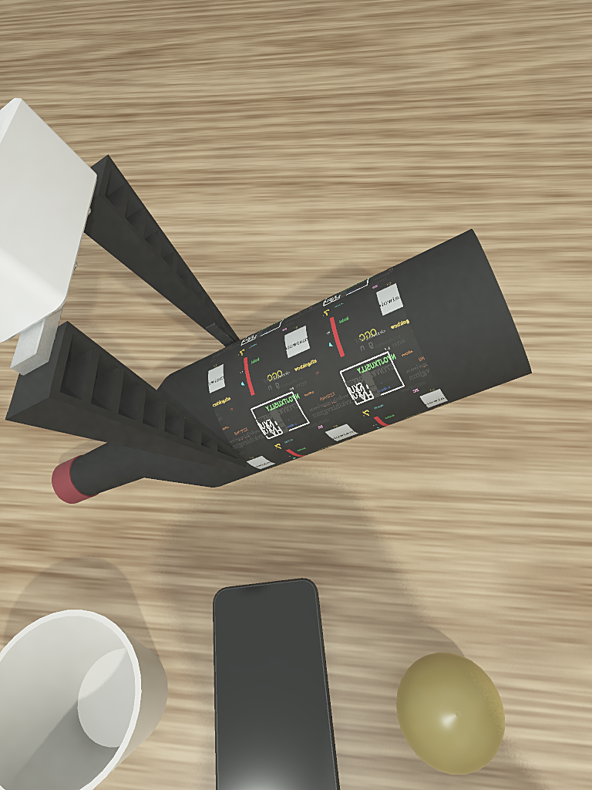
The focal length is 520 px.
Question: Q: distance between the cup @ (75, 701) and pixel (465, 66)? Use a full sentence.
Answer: The distance separating the cup @ (75, 701) and pixel (465, 66) is roughly 71.7 cm.

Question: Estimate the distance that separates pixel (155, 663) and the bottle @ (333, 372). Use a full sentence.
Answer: The Euclidean distance from pixel (155, 663) to the bottle @ (333, 372) measures 20.7 cm.

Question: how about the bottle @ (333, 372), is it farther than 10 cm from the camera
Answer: Yes.

